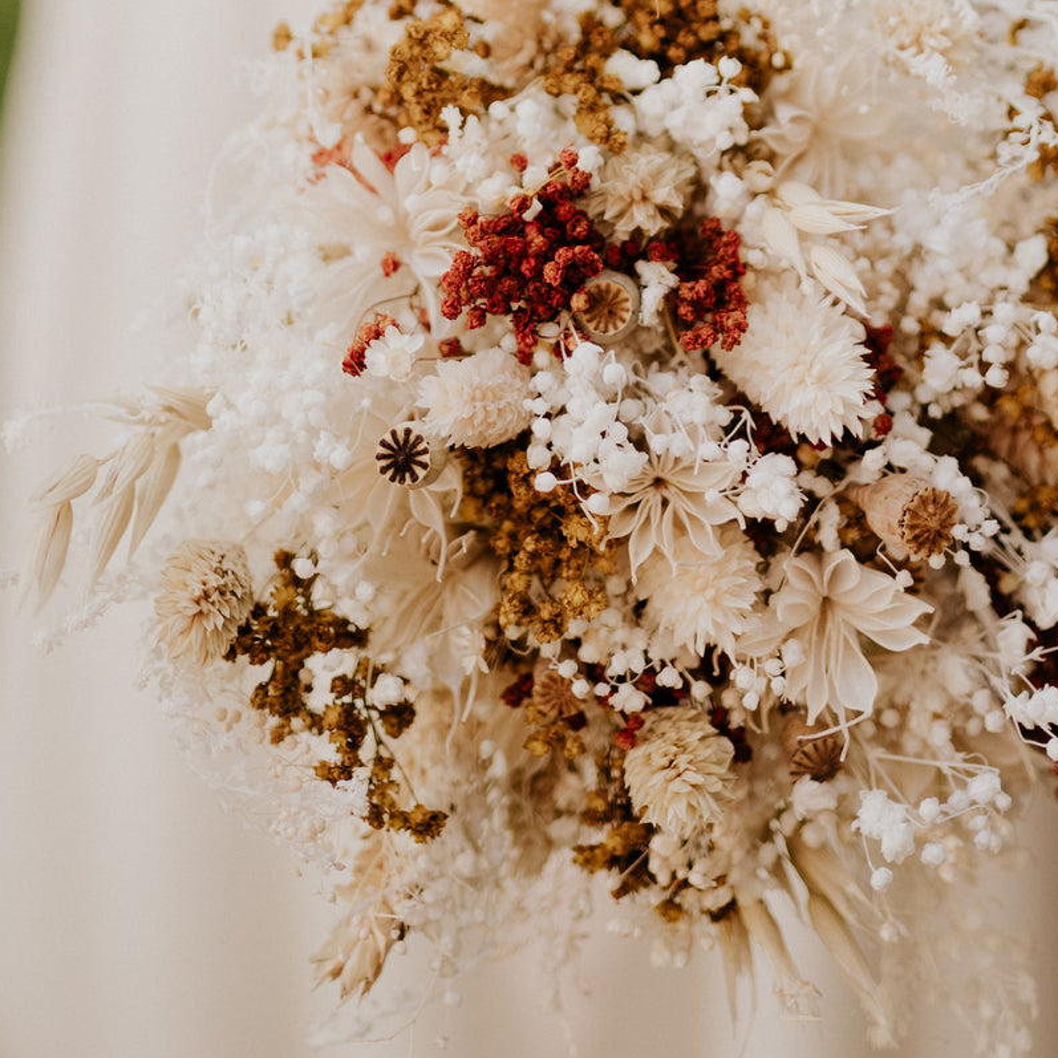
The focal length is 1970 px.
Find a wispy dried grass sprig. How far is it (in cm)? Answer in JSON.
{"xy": [116, 486], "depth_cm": 36.9}
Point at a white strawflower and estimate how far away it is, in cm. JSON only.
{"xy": [801, 361], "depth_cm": 36.4}
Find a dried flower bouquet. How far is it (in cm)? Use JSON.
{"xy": [675, 450], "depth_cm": 36.5}
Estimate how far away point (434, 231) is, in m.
0.379
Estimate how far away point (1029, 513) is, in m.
0.390
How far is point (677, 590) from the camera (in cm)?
37.1
